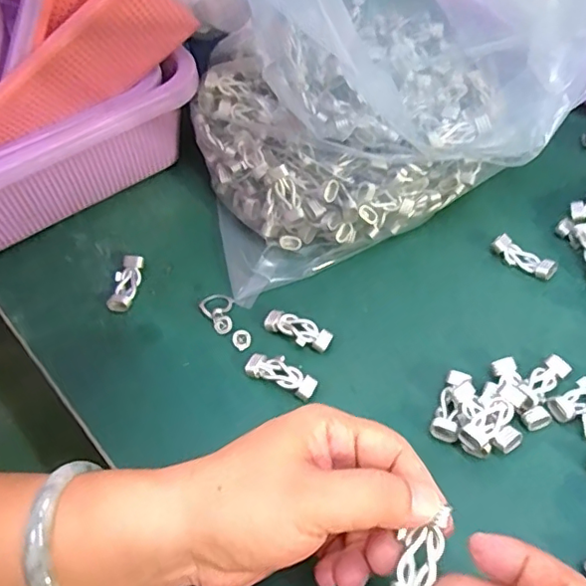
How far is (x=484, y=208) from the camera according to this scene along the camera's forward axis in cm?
43.7

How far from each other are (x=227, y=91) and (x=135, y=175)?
0.339ft

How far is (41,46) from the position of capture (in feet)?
1.094

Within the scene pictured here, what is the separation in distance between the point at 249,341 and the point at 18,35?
0.235 metres

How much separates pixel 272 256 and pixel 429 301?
11.6cm

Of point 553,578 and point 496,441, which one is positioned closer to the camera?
point 553,578

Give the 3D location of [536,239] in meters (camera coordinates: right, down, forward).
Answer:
(0.180, -0.040, 0.416)

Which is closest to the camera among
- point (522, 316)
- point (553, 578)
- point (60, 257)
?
point (553, 578)

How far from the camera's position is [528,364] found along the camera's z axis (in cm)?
35.5

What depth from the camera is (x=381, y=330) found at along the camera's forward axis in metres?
0.375

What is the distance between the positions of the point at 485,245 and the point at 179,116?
256mm

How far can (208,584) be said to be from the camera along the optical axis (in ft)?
0.759

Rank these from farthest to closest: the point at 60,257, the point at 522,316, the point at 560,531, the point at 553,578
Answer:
1. the point at 60,257
2. the point at 522,316
3. the point at 560,531
4. the point at 553,578

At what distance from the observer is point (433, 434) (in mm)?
324

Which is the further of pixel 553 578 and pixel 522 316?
pixel 522 316

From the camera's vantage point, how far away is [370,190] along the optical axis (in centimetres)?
38.0

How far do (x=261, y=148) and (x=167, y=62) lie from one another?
0.095m

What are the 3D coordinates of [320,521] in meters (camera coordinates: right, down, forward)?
(0.010, 0.086, 0.212)

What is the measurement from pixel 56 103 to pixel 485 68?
12.82 inches

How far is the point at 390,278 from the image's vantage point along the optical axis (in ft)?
1.316

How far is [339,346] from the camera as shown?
36.8 centimetres

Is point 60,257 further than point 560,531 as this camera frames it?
Yes

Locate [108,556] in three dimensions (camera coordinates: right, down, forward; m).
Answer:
(-0.073, 0.105, 0.226)
